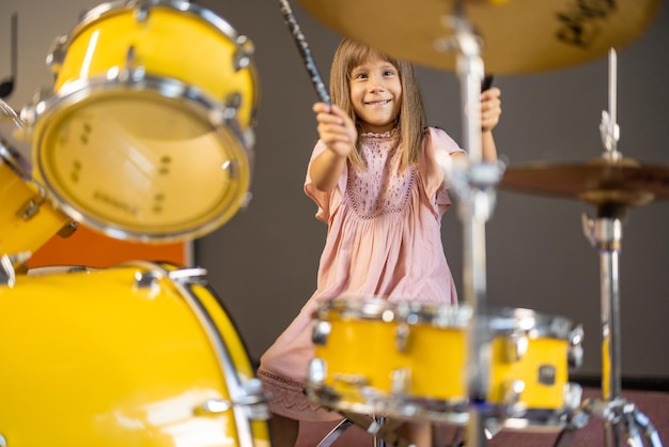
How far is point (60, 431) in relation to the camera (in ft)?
2.84

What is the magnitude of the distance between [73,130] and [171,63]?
0.14 metres

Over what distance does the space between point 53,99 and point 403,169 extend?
69cm

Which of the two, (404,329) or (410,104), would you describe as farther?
(410,104)

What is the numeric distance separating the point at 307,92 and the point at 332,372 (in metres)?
1.84

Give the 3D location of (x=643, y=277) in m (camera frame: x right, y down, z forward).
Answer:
(0.90, 0.16, 2.19)

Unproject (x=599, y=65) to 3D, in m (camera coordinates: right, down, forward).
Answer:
(0.79, -0.47, 2.24)

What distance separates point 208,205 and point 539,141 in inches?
63.7

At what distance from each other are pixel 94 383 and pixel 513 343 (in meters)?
0.48

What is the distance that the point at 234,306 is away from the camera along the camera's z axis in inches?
105

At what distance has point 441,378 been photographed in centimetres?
80

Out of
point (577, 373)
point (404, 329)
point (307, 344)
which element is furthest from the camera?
point (577, 373)

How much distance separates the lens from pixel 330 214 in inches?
54.6

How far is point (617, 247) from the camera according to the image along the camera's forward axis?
1032 mm

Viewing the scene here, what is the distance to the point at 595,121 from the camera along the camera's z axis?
2.25m

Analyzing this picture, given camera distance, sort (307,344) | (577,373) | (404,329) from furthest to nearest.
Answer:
(577,373) → (307,344) → (404,329)

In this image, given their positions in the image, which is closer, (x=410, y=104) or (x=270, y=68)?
(x=410, y=104)

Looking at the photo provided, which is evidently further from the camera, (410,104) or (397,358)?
(410,104)

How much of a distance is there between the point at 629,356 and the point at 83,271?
170 cm

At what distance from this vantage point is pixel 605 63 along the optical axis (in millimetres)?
2236

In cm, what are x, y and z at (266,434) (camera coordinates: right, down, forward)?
(-8, 26, 93)

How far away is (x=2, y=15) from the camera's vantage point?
2566 millimetres

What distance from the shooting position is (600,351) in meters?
2.23
